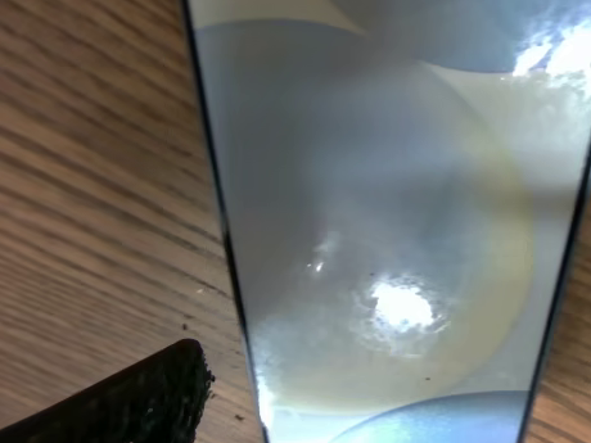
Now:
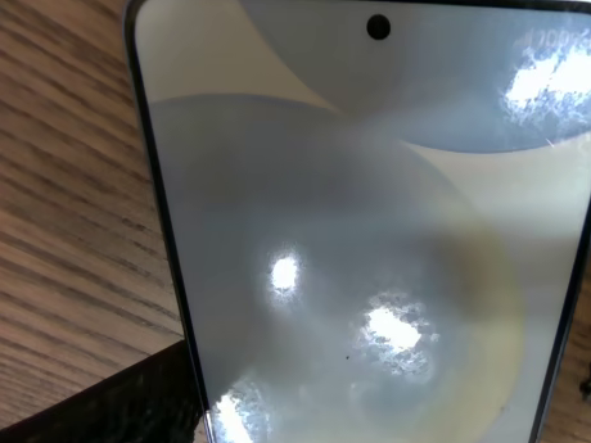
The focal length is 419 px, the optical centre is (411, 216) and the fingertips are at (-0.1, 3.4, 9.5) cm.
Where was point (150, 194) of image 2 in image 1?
[198, 122]
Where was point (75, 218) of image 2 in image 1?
[130, 145]
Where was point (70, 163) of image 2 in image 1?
[126, 92]
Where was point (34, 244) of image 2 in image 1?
[94, 170]
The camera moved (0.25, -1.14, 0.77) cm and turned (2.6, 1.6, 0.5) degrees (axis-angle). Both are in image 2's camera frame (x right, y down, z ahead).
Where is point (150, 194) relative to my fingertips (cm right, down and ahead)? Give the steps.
Same point in image 1: (198, 122)
Lens distortion: small
With the camera's turn undone = (198, 122) rotated by (-2.6, -1.6, -0.5) degrees = (184, 142)
Shift in y = 142 − 194 = -52 px
Pixels from centre = 142 − 216 = -74 px
Depth = (focal length × move down − pixels from centre × move ahead) ÷ shift = (419 × (-1.14) − (-74) × 0.77) ÷ (-52) = (-477.66 − (-56.98)) ÷ (-52) = -420.68 ÷ (-52) = 8.1 cm
Right of the camera = (x − centre x) × depth ÷ focal length = (150 − 411) × 8.1 ÷ 419 = -5.0 cm
Down from the camera = (y − centre y) × depth ÷ focal length = (194 − 216) × 8.1 ÷ 419 = -0.4 cm
From the fingertips = (right, down, depth) − fingertips = (-5.0, -0.4, 8.1) − (-0.1, 3.4, 9.5) = (-4.9, -3.8, -1.4) cm
Is that point where the fingertips would close? no
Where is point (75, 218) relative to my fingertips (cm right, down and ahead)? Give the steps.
Same point in image 1: (130, 145)
Lens distortion: small
With the camera's turn undone = (130, 145) rotated by (-2.6, -1.6, -0.5) degrees = (114, 166)
Shift in y = 166 − 218 = -52 px
Pixels from centre = 166 − 216 = -50 px
Depth = (focal length × move down − pixels from centre × move ahead) ÷ shift = (419 × (-1.14) − (-50) × 0.77) ÷ (-52) = (-477.66 − (-38.5)) ÷ (-52) = -439.16 ÷ (-52) = 8.4 cm
Right of the camera = (x − centre x) × depth ÷ focal length = (75 − 411) × 8.4 ÷ 419 = -6.7 cm
Down from the camera = (y − centre y) × depth ÷ focal length = (218 − 216) × 8.4 ÷ 419 = 0.0 cm
From the fingertips = (right, down, depth) − fingertips = (-6.7, 0.0, 8.4) − (-0.1, 3.4, 9.5) = (-6.6, -3.4, -1.1) cm
Is that point where the fingertips would close? no
